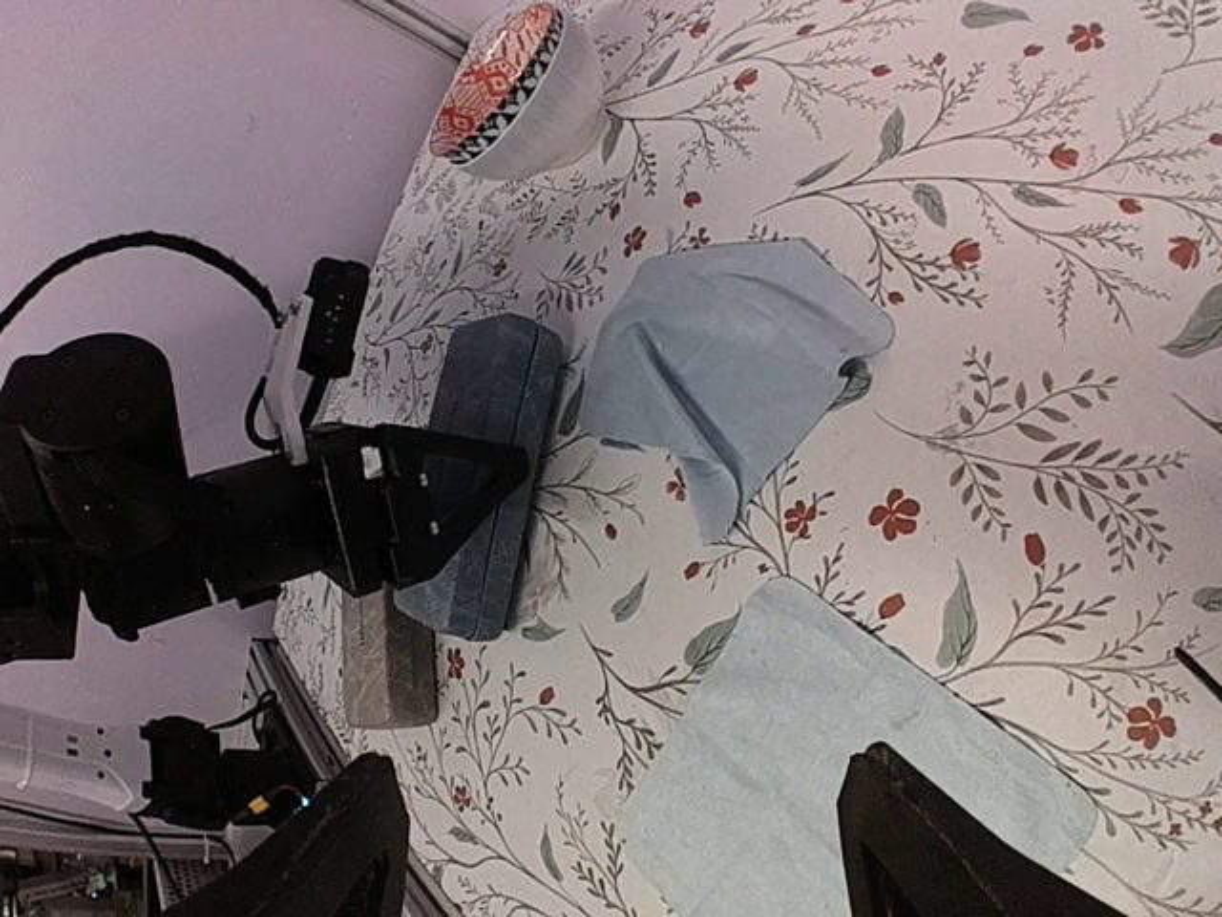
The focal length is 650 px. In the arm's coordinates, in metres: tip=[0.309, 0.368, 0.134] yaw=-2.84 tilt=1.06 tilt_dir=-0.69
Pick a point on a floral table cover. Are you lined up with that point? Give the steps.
Floral table cover: at (1003, 167)
Going straight down, the gripper lands at: (903, 725)
Gap right in the image ~ 0.078 m
Gap up in the image ~ 0.176 m
Image right, in the arm's axes = (cos(yaw), sin(yaw)) = (cos(-2.84), sin(-2.84)) = (-0.955, -0.297)
Image up, in the arm's axes = (-sin(yaw), cos(yaw)) = (0.297, -0.955)
Move = gap right * image right + gap up * image up = 0.078 * (-0.955, -0.297) + 0.176 * (0.297, -0.955) = (-0.022, -0.191) m
Target = tip + move = (0.309, 0.368) + (-0.022, -0.191) = (0.287, 0.177) m
Length of the move = sqrt((-0.022)**2 + (-0.191)**2) = 0.192 m
Lined up (within 0.02 m)? 0.192 >= 0.02, so no
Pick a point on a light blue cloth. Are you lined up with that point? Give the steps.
Light blue cloth: at (728, 342)
Going straight down, the gripper lands at: (903, 725)
Gap right in the image ~ -0.049 m
Gap up in the image ~ 0.151 m
Image right, in the arm's axes = (cos(yaw), sin(yaw)) = (cos(-2.84), sin(-2.84)) = (-0.955, -0.297)
Image up, in the arm's axes = (-sin(yaw), cos(yaw)) = (0.297, -0.955)
Move = gap right * image right + gap up * image up = -0.049 * (-0.955, -0.297) + 0.151 * (0.297, -0.955) = (0.092, -0.130) m
Target = tip + move = (0.309, 0.368) + (0.092, -0.130) = (0.401, 0.238) m
Length of the move = sqrt(0.092**2 + (-0.130)**2) = 0.159 m
Lined up (within 0.02 m)? 0.159 >= 0.02, so no
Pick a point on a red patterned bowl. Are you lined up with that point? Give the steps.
Red patterned bowl: at (503, 52)
Going straight down, the gripper lands at: (903, 725)
Gap right in the image ~ -0.148 m
Gap up in the image ~ 0.404 m
Image right, in the arm's axes = (cos(yaw), sin(yaw)) = (cos(-2.84), sin(-2.84)) = (-0.955, -0.297)
Image up, in the arm's axes = (-sin(yaw), cos(yaw)) = (0.297, -0.955)
Move = gap right * image right + gap up * image up = -0.148 * (-0.955, -0.297) + 0.404 * (0.297, -0.955) = (0.261, -0.342) m
Target = tip + move = (0.309, 0.368) + (0.261, -0.342) = (0.570, 0.026) m
Length of the move = sqrt(0.261**2 + (-0.342)**2) = 0.430 m
Lined up (within 0.02 m)? 0.430 >= 0.02, so no
